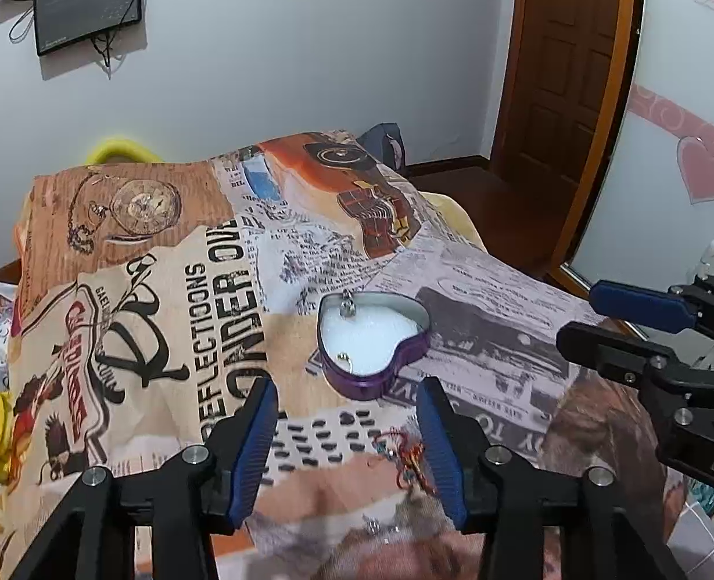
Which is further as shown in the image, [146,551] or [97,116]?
[97,116]

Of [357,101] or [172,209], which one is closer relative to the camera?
[172,209]

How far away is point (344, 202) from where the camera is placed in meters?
0.602

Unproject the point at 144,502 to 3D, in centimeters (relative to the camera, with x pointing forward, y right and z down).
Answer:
(5.9, -4.8, 4.8)

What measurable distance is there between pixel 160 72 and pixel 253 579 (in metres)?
1.418

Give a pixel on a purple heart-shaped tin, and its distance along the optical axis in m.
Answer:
[373,344], 0.293 m

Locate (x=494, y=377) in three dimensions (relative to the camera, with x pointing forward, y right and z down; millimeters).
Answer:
(282, 117, 73)

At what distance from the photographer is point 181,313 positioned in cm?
32.6

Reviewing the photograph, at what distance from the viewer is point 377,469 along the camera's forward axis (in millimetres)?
227

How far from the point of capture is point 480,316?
1.118 feet

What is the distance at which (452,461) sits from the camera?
77 millimetres

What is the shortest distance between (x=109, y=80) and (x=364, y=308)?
1.285 m

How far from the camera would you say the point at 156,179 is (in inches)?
22.14

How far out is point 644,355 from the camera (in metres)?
0.098

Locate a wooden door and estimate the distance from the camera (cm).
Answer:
[568,39], 124.7 cm

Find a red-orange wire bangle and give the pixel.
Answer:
(409, 460)

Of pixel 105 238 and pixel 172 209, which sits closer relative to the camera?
pixel 105 238

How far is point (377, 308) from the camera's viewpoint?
32.9 centimetres

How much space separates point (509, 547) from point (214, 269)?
1.229 ft

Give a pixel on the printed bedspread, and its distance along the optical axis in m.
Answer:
[208,294], 0.345 m

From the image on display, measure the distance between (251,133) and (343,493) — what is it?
143.1 cm
